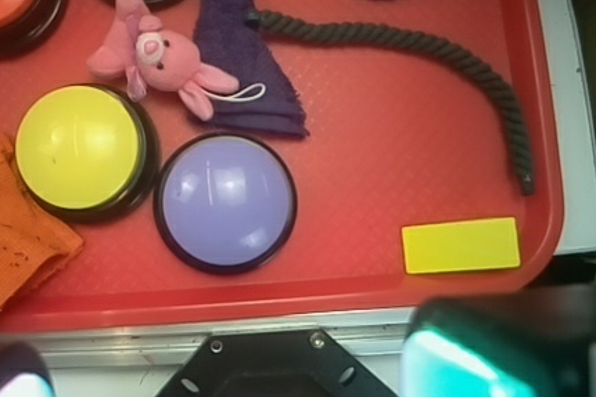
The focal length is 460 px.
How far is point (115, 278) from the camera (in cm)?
28.4
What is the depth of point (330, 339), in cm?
26.5
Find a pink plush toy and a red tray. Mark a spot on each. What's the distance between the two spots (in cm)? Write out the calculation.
Pink plush toy: at (153, 56), depth ~ 25.3 cm
Red tray: at (406, 150), depth ~ 29.1 cm
Difference in the image plane ~ 16.3 cm
Depth difference = 29.1 - 25.3 = 3.8 cm
Straight-line distance = sqrt(difference in the image plane**2 + depth difference**2) = sqrt(16.3**2 + 3.8**2) = 16.7 cm
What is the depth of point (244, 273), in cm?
28.3
